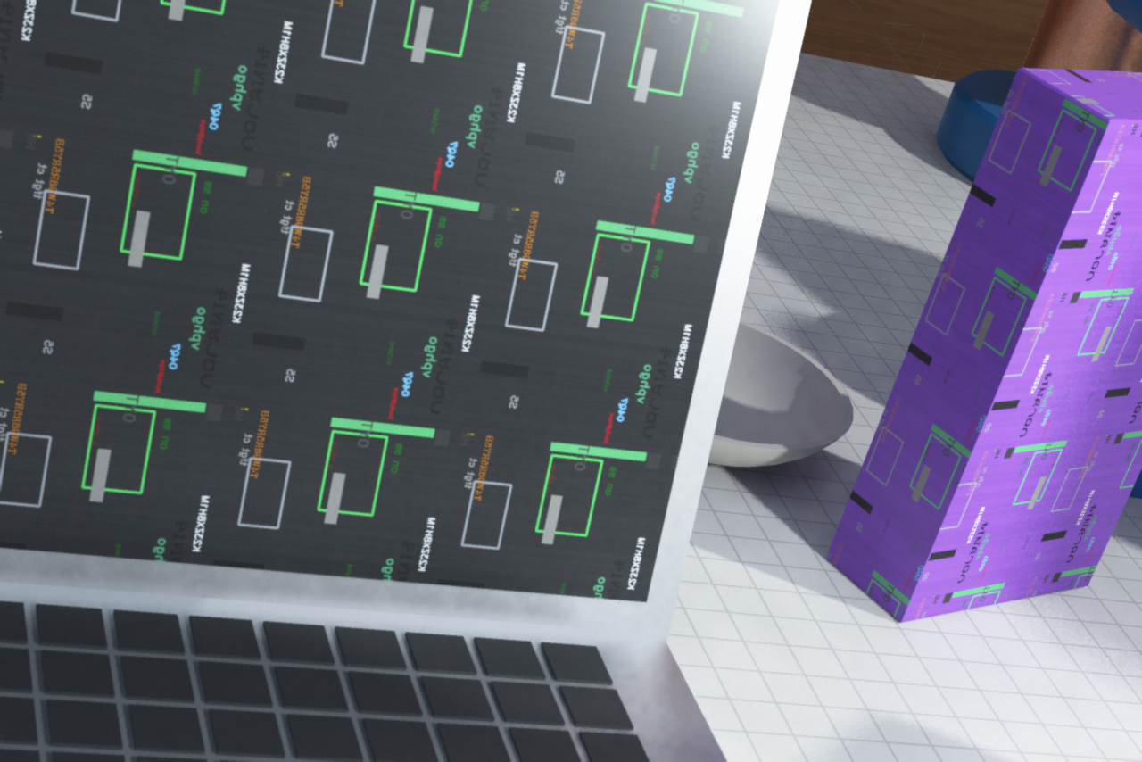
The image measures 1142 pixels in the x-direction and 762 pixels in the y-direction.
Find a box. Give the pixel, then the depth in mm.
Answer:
(1016, 368), 641 mm

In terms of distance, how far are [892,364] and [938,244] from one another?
0.505ft

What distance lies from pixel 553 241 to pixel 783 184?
1.490 feet

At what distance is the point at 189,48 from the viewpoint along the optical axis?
524 millimetres

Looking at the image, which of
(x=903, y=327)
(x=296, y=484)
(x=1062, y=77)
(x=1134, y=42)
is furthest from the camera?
(x=1134, y=42)

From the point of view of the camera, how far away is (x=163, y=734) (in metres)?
0.508

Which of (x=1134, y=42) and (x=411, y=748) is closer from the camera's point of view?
(x=411, y=748)

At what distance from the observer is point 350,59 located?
53.8 cm

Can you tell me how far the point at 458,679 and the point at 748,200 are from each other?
0.147m

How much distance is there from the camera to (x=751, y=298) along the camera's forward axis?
0.875 m

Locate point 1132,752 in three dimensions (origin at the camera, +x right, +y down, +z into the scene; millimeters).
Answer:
(166, 109, 649)

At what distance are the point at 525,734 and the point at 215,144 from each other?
16.4 centimetres

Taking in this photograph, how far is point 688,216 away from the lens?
578mm

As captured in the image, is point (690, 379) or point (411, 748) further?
point (690, 379)

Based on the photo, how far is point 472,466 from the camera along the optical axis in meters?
0.577

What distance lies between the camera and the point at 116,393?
541 mm

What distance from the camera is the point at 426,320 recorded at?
562mm

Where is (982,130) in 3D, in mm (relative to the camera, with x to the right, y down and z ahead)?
(201, -122, 1077)
